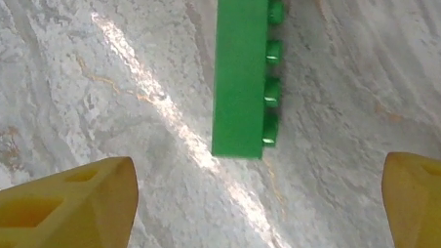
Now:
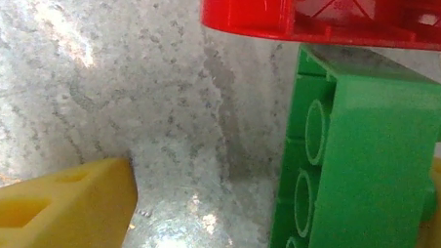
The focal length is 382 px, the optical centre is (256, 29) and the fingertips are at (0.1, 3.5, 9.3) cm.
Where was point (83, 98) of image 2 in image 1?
[129, 34]
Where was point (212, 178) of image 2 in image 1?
[193, 74]
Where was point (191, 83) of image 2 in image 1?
[180, 22]
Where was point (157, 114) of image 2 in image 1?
[164, 40]
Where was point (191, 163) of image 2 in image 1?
[182, 66]
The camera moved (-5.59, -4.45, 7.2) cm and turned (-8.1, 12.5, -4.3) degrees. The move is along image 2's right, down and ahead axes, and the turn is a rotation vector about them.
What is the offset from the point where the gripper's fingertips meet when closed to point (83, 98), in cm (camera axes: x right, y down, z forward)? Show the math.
In image 1: (129, 34)
Lens distortion: small
With the camera's turn undone = (129, 34) rotated by (8.1, -12.5, 4.3) degrees = (28, -37)
Parallax in y = -37 - 98 = -135 px
Pixels from centre = -37 - 29 = -66 px
Depth = (focal length · move down - pixels from centre · move ahead) / parallax = (382 · (-4.45) - (-66) · 7.2) / (-135) = (-1699.9 - (-475.2)) / (-135) = -1224.7 / (-135) = 9.1 cm
Right of the camera = (x - centre x) · depth / focal length = (83 - 256) · 9.1 / 382 = -4.1 cm
Down from the camera = (y - centre y) · depth / focal length = (98 - 29) · 9.1 / 382 = 1.6 cm
Offset = (right, down, depth) - fingertips = (-4.1, 1.6, 9.1) - (0.1, 3.5, 9.3) = (-4.2, -1.9, -0.2) cm
Between the fingers? no
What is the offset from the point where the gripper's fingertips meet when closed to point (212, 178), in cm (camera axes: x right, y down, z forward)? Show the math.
In image 1: (193, 74)
Lens distortion: small
With the camera's turn undone = (193, 74) rotated by (8.1, -12.5, 4.3) degrees = (102, 12)
Parallax in y = 12 - 178 = -166 px
Pixels from centre = 12 - 29 = -17 px
Depth = (focal length · move down - pixels from centre · move ahead) / parallax = (382 · (-4.45) - (-17) · 7.2) / (-166) = (-1699.9 - (-122.4)) / (-166) = -1577.5 / (-166) = 9.5 cm
Right of the camera = (x - centre x) · depth / focal length = (212 - 256) · 9.5 / 382 = -1.1 cm
Down from the camera = (y - centre y) · depth / focal length = (178 - 29) · 9.5 / 382 = 3.7 cm
Offset = (right, down, depth) - fingertips = (-1.1, 3.7, 9.5) - (0.1, 3.5, 9.3) = (-1.2, 0.2, 0.2) cm
Between the fingers? yes
